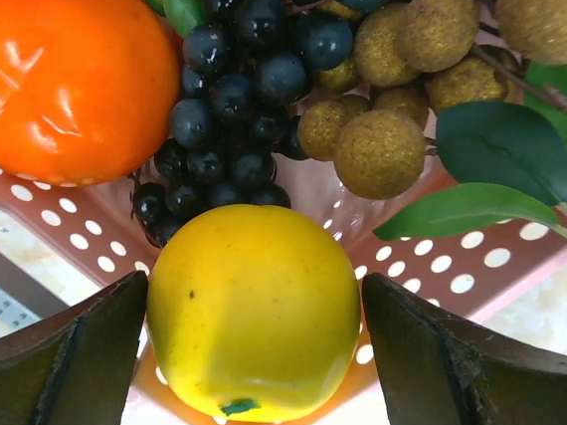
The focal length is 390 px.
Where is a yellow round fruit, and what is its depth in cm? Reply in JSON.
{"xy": [254, 295], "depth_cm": 11.1}
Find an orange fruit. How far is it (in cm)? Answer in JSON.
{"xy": [57, 86], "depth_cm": 11.8}
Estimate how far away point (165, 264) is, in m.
0.125
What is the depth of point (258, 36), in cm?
12.7
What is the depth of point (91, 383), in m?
0.100
